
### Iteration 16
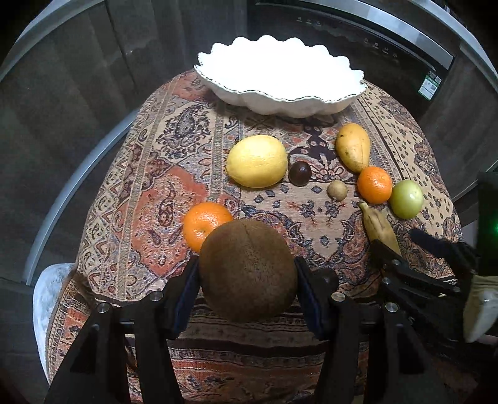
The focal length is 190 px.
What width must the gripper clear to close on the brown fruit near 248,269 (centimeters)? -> 5.1
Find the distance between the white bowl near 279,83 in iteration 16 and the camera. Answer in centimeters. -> 29.6

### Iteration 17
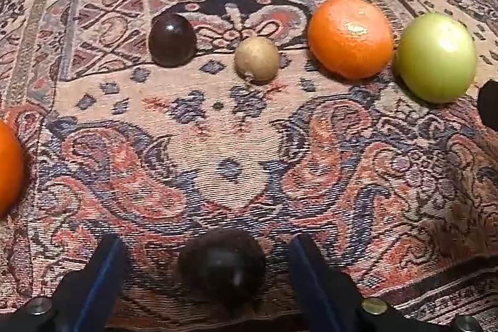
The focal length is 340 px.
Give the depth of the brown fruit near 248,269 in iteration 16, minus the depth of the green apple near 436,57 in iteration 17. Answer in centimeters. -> -4.6
